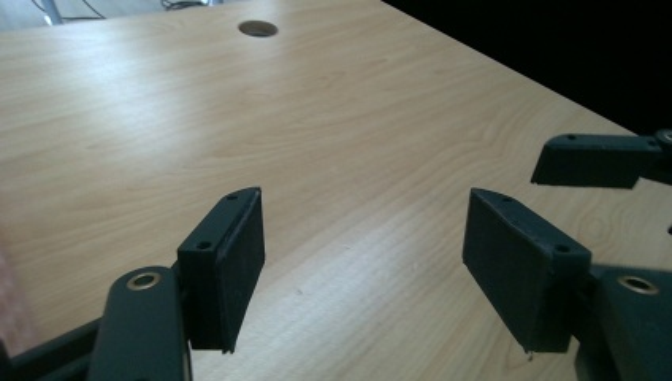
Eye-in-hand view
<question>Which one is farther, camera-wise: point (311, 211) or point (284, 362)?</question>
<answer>point (311, 211)</answer>
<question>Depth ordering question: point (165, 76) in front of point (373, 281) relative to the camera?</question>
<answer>no</answer>
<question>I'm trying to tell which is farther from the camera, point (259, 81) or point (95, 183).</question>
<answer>point (259, 81)</answer>
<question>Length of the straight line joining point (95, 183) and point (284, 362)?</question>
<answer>approx. 0.174m</answer>
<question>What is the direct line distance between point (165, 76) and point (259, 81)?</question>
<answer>approx. 0.088m</answer>
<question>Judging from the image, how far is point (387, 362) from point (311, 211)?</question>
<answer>approx. 0.107m</answer>
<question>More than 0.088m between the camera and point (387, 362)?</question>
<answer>yes</answer>
